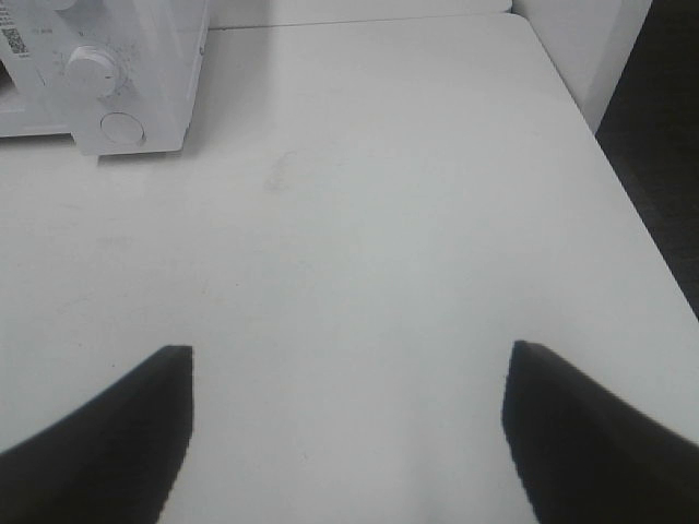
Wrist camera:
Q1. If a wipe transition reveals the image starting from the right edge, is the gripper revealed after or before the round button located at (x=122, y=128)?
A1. before

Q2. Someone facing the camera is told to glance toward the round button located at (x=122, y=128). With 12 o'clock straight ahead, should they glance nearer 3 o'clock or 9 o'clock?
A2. 3 o'clock

